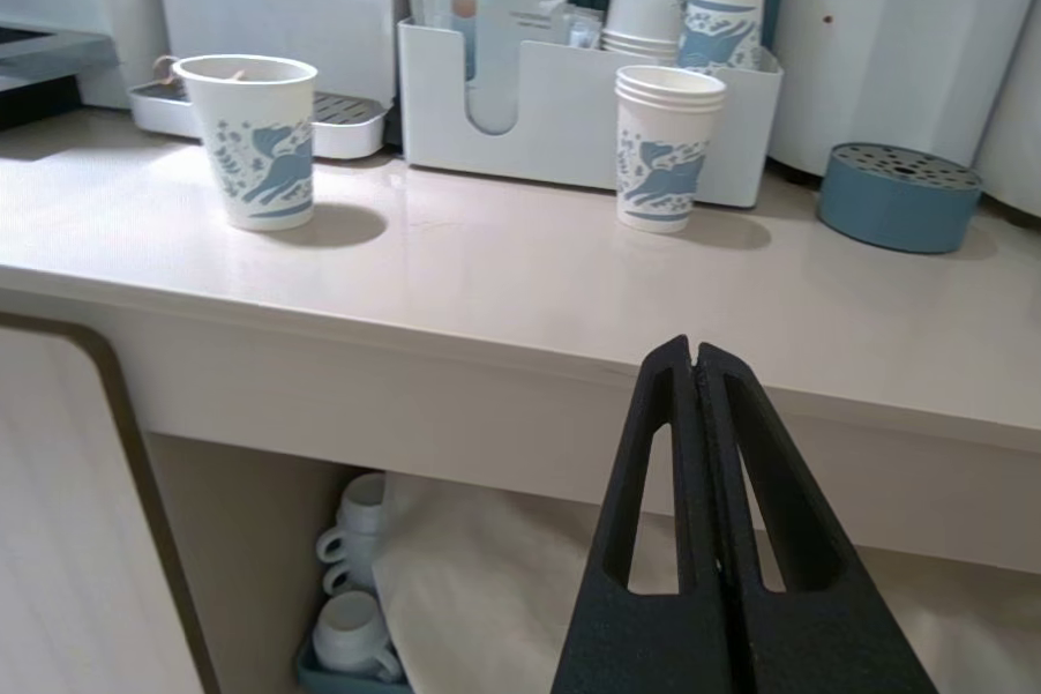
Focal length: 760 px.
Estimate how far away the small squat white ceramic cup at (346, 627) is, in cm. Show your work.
Actual size ≈ 7.9 cm
Edge pixels: (335, 597), (363, 674)
Size in pixels = √((363 - 335)² + (674 - 597)²) = 82 px
Depth = focal length · actual size / size in pixels = 760 · 7.9 / 82 = 73.2 cm
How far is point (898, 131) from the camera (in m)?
0.629
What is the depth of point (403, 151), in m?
0.621
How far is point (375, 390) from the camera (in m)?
0.417
